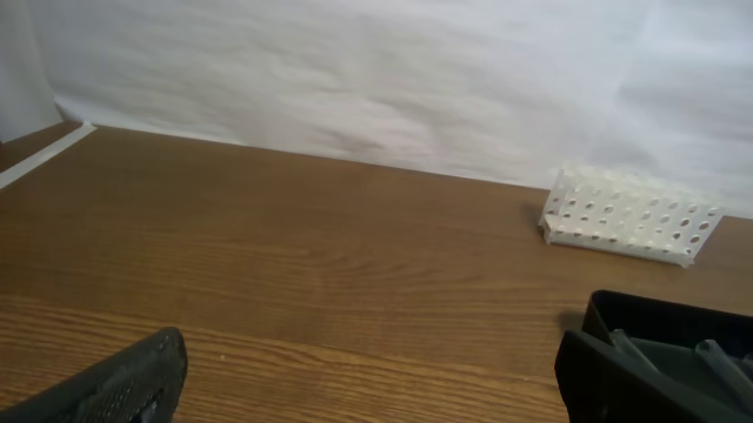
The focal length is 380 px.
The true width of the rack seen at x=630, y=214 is 96 mm.
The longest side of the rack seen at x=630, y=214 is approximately 194 mm.
